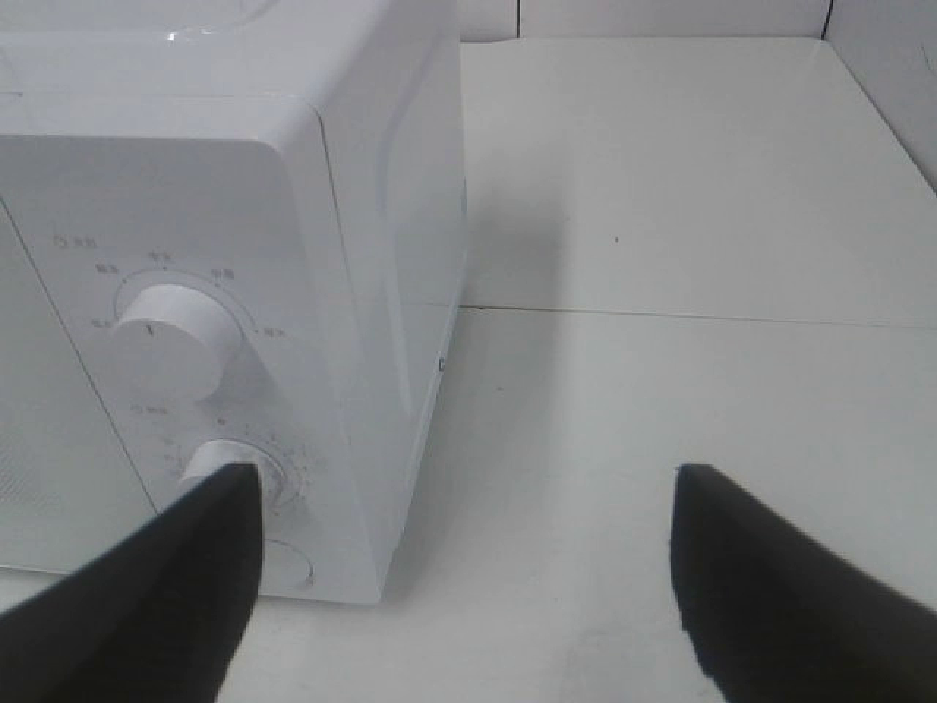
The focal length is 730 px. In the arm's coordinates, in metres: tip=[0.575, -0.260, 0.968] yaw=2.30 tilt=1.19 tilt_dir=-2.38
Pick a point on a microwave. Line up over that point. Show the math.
Microwave: pixel (353, 192)
Where the gripper would land: below the picture
Offset right in the picture ≈ -0.042 m
Offset up in the picture ≈ 0.159 m
Picture right, in the arm's axes = (cos(yaw), sin(yaw)) = (cos(2.30), sin(2.30)) = (-0.666, 0.746)
Picture up, in the arm's axes = (-sin(yaw), cos(yaw)) = (-0.746, -0.666)
Move = offset right · picture right + offset up · picture up = -0.042 · (-0.666, 0.746) + 0.159 · (-0.746, -0.666) = (-0.091, -0.137) m
Target = tip + move = (0.575, -0.260) + (-0.091, -0.137) = (0.484, -0.397) m
Distance to move = √((-0.091)² + (-0.137)²) = 0.164 m
Lined up before moving (within 0.02 m)? 0.164 ≥ 0.02, so no
